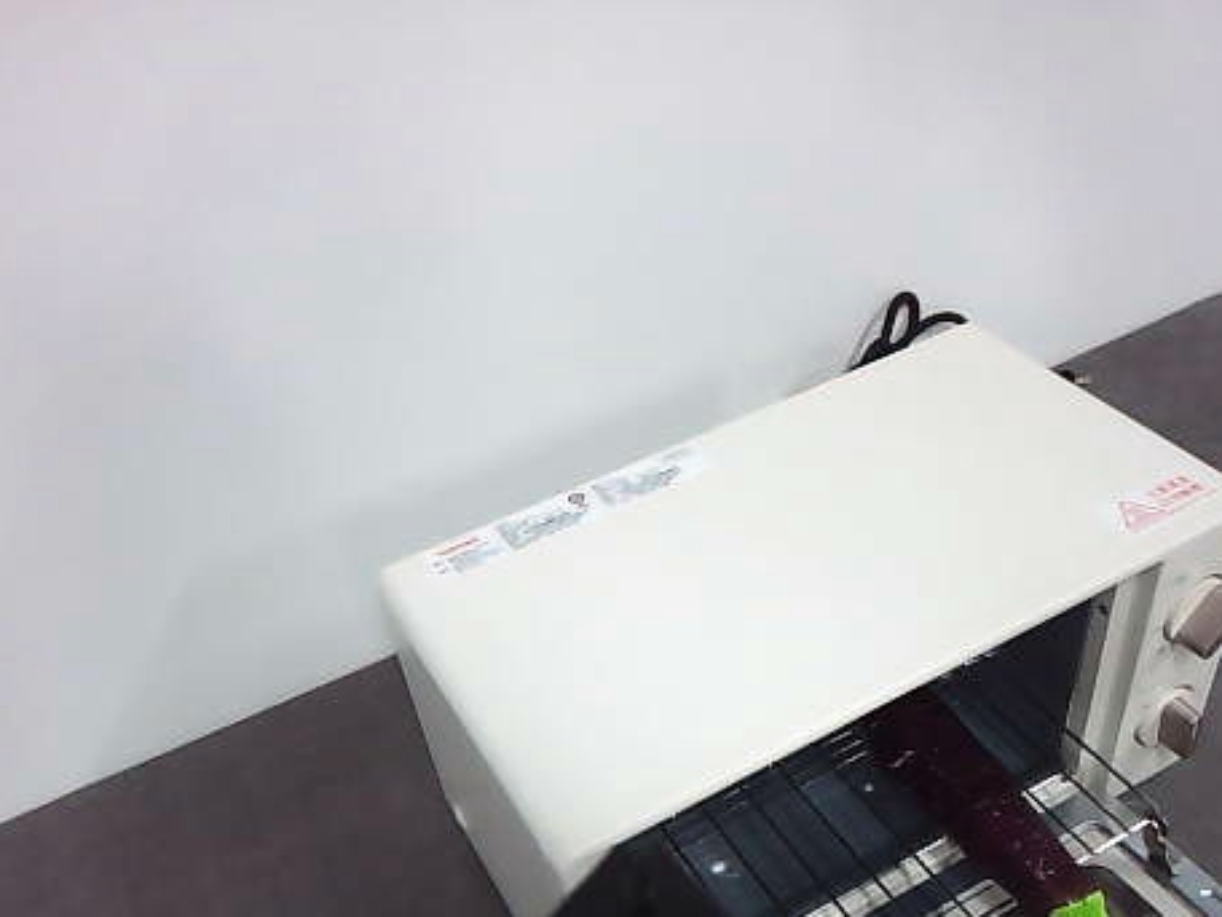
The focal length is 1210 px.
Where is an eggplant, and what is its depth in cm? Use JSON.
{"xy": [923, 741], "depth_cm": 58.2}
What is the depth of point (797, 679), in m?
0.498
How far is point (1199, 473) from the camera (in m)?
0.561
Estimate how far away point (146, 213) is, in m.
0.609
